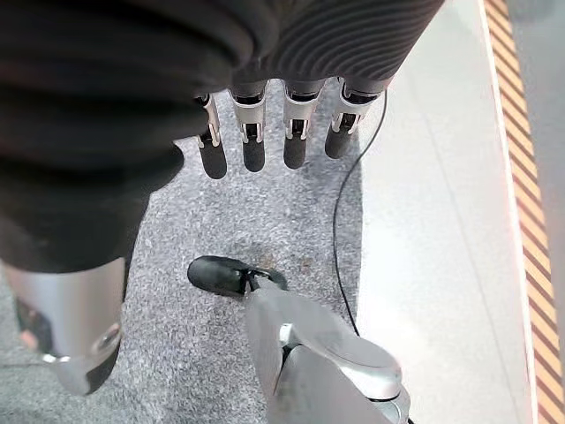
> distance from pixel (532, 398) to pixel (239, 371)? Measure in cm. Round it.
roughly 70 cm
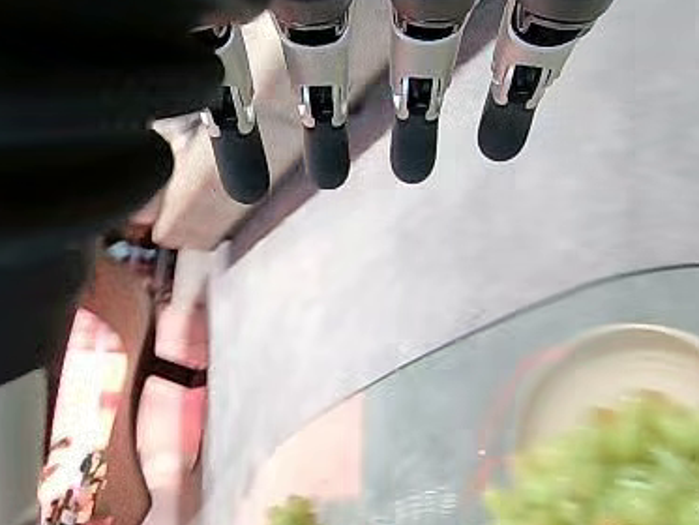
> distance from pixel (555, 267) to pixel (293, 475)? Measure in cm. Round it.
roughly 52 cm
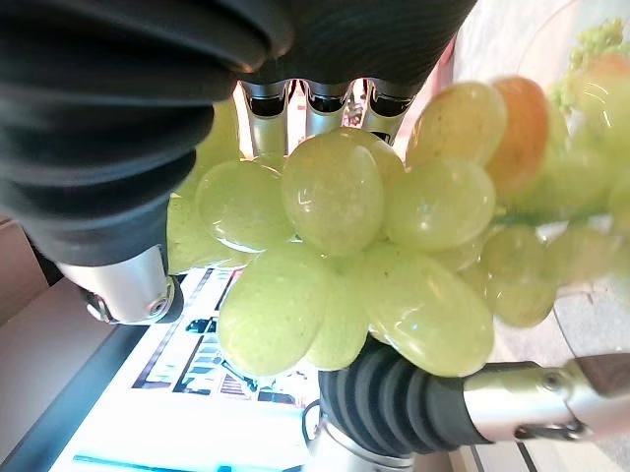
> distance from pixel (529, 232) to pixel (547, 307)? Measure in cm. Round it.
roughly 3 cm
